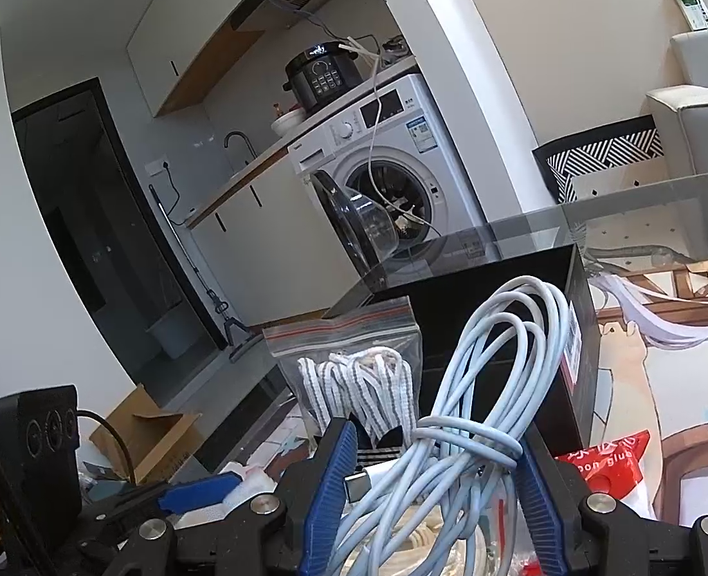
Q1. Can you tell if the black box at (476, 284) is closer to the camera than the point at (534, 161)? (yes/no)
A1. yes

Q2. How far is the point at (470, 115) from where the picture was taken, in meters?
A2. approximately 1.079 meters

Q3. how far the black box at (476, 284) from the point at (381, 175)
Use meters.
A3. approximately 1.116 meters

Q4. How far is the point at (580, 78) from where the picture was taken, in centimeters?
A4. approximately 121.7 centimeters

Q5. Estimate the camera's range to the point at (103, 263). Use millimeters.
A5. approximately 2998 millimeters

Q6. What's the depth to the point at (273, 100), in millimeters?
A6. approximately 2128 millimeters

